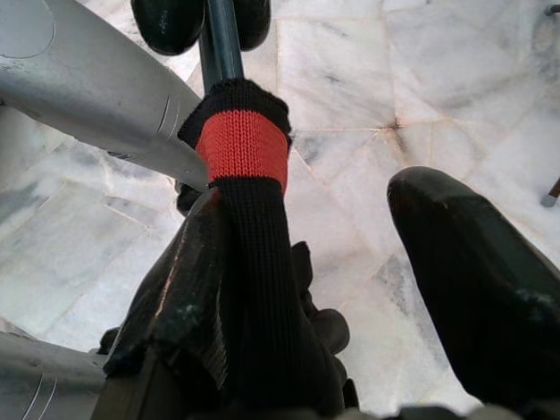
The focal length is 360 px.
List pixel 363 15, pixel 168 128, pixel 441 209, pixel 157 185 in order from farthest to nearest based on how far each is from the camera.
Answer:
pixel 363 15 > pixel 157 185 > pixel 168 128 > pixel 441 209

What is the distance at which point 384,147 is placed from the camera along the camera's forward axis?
907 millimetres

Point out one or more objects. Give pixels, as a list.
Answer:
- red cuff band (243, 146)

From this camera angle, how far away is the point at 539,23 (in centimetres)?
100.5

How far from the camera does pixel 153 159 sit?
0.33m

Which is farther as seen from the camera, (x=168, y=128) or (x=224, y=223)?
(x=168, y=128)

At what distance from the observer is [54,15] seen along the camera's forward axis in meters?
0.22

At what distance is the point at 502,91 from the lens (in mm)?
947

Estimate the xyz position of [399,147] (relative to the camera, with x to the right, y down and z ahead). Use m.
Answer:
(0.303, -0.157, 0.906)

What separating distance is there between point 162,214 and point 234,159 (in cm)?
80.7

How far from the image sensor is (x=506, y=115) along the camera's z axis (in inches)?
36.52

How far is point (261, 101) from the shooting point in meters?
0.09

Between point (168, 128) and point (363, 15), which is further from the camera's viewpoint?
point (363, 15)

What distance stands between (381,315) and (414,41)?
0.75 meters

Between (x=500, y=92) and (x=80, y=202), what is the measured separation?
1.11 m

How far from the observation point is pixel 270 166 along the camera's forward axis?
0.09 m

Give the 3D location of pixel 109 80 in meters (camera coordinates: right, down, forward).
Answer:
(-0.121, -0.092, 0.253)

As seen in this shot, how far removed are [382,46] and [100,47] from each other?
92.0cm
